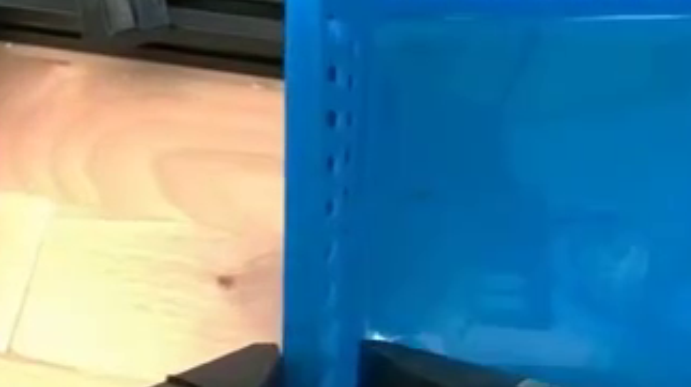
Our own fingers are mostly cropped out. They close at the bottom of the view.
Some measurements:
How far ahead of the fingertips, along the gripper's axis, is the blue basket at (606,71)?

0.083 meters or so.

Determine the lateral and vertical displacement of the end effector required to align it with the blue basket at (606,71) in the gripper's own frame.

You'd move 0.080 meters right and 0.041 meters up.

